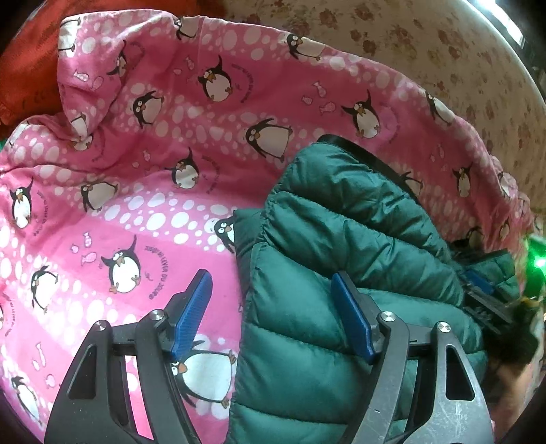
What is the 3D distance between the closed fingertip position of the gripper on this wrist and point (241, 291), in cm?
4.8

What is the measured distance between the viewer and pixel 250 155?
0.24m

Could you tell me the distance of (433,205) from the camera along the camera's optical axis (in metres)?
0.24

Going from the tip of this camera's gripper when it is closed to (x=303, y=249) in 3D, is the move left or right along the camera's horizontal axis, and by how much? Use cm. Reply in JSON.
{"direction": "right", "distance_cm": 1.9}

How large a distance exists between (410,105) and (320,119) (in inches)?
4.75

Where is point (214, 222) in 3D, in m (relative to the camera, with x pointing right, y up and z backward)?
(-0.058, 0.002, -0.213)

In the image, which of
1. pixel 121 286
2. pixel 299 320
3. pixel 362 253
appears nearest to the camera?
pixel 299 320

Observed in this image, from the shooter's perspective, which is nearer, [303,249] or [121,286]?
[303,249]

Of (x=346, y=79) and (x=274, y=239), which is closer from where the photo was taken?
(x=274, y=239)

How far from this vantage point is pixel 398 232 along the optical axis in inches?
4.94

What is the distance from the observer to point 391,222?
124 mm

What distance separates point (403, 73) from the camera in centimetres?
18.9

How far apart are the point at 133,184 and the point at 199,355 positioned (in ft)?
0.68

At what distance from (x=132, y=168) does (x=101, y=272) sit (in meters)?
0.14

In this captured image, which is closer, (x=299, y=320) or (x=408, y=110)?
(x=299, y=320)

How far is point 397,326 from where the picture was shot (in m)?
0.06

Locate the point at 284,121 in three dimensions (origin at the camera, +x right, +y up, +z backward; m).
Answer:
(0.016, 0.120, -0.224)

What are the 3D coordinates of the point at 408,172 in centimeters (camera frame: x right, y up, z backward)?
(18.1, 6.8, -22.6)

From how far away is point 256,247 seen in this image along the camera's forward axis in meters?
0.13

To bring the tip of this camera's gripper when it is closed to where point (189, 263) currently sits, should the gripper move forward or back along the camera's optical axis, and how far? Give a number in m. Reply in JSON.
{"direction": "forward", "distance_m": 0.046}

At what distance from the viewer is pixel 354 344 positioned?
0.243 feet

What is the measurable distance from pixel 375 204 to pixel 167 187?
221mm

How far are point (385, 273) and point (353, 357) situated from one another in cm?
5.6

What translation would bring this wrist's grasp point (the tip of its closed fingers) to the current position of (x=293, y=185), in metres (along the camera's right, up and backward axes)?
(0.015, 0.060, -0.004)

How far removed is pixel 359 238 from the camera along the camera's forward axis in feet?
0.39

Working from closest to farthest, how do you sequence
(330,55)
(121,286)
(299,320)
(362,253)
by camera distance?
(299,320) < (362,253) < (121,286) < (330,55)

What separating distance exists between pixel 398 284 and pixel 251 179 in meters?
0.20
